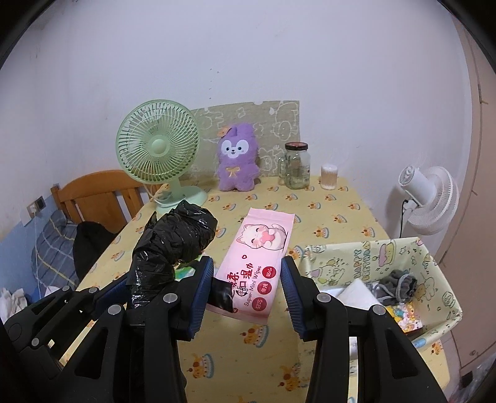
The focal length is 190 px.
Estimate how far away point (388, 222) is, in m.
0.773
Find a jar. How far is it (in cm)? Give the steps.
Pixel: (298, 166)
Opposite edges: (280, 165), (310, 165)
Span in the image = 310 − 280 = 30 px
Physical span ≈ 9.4 cm
Distance from the camera = focal length × physical span / span in the image = 190 × 9.4 / 30 = 59.5 cm
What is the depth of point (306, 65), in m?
0.484
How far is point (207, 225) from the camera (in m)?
0.150
